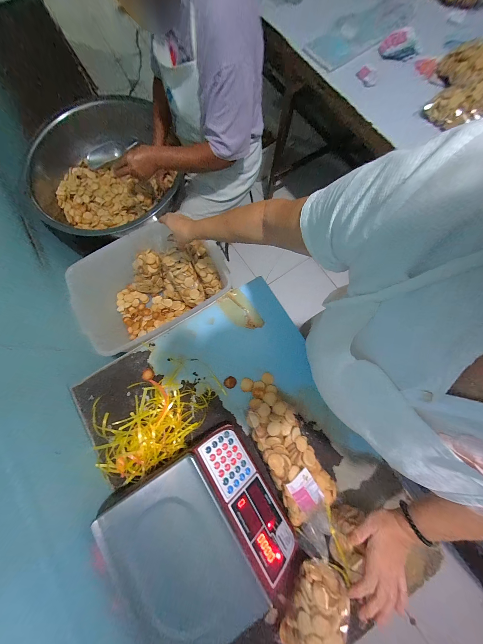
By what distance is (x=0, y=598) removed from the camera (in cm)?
30.6

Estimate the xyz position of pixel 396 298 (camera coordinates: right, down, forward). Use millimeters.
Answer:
(149, -23, 201)

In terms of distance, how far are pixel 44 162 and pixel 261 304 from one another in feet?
3.81

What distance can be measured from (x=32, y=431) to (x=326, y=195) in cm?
73.4

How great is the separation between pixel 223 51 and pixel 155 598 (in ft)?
3.96

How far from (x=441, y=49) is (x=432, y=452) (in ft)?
4.40

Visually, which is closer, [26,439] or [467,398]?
[467,398]

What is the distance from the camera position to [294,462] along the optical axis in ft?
1.55

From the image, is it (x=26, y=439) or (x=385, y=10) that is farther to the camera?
(x=385, y=10)

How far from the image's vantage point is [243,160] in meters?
0.79

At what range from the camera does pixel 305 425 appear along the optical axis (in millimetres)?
537

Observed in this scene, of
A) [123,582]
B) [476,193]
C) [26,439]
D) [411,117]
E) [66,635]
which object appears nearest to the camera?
[476,193]

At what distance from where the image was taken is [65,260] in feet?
2.48

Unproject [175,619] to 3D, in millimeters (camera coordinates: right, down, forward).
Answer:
(-121, 543, 382)

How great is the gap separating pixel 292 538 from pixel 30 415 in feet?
2.13

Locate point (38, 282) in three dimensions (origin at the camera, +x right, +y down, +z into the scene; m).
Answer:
(-0.649, -0.127, 0.669)

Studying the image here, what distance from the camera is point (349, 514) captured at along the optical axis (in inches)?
18.10

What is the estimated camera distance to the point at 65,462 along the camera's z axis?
1.594 ft

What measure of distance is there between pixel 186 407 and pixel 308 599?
0.44 metres

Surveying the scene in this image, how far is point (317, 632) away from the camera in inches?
15.63

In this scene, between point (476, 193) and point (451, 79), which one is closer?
point (476, 193)

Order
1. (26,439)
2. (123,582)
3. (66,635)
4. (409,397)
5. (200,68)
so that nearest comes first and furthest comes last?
(409,397) < (66,635) < (123,582) < (26,439) < (200,68)

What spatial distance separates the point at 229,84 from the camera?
1.818 feet
